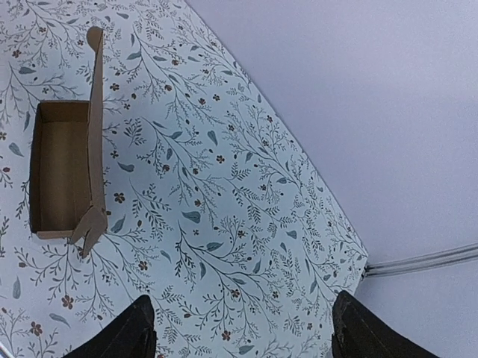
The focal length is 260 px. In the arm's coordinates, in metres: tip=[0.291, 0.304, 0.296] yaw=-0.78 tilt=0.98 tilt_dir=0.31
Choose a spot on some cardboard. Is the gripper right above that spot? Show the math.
Cardboard: pixel (67, 190)
Going straight down, the gripper lands at: (125, 282)
Gap right in the picture ≈ -0.099 m
Gap up in the picture ≈ 0.117 m
Picture right, in the arm's axes = (cos(yaw), sin(yaw)) = (cos(-0.78), sin(-0.78)) = (0.711, -0.703)
Picture up, in the arm's axes = (-sin(yaw), cos(yaw)) = (0.703, 0.711)
Move = gap right · picture right + gap up · picture up = -0.099 · (0.711, -0.703) + 0.117 · (0.703, 0.711) = (0.012, 0.153) m
New position = tip + move = (0.291, 0.304) + (0.012, 0.153) = (0.303, 0.457) m
Distance to move = √(0.012² + 0.153²) = 0.153 m
Lined up (within 0.02 m)? 0.153 ≥ 0.02, so no
